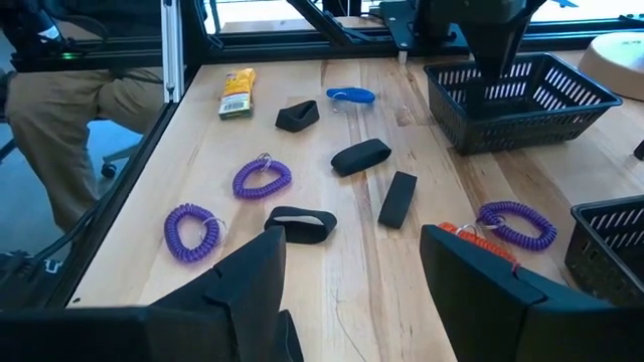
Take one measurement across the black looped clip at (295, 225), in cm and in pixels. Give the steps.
Actual size ≈ 5.3 cm
Edge pixels: (266, 221), (331, 230)
Apparent size = √((331 - 266)² + (230 - 221)²) = 66 px
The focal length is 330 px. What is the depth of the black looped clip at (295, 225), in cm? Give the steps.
Depth = focal length × actual size / apparent size = 330 × 5.3 / 66 = 26.5 cm
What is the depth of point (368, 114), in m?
0.391
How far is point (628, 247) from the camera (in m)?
0.239
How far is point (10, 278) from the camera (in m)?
0.205
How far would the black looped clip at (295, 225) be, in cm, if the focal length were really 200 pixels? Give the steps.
Depth = focal length × actual size / apparent size = 200 × 5.3 / 66 = 16.1 cm
